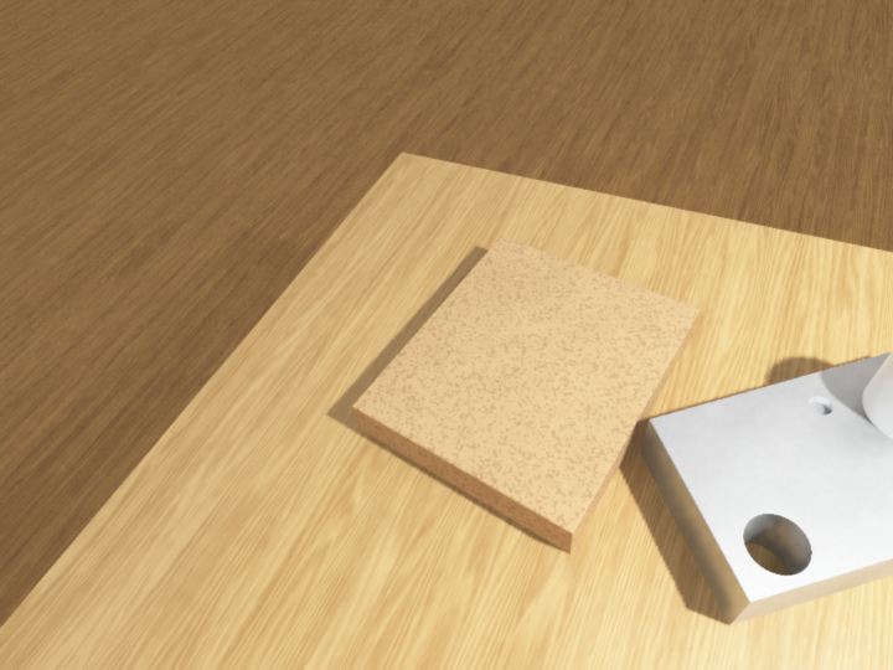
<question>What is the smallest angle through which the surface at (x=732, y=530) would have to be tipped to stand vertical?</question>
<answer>approx. 90 degrees</answer>
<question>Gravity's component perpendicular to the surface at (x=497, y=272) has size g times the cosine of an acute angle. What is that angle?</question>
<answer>approx. 0 degrees</answer>
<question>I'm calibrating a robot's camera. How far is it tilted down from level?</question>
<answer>approx. 50 degrees</answer>
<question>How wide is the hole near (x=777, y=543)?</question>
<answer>approx. 34 mm</answer>
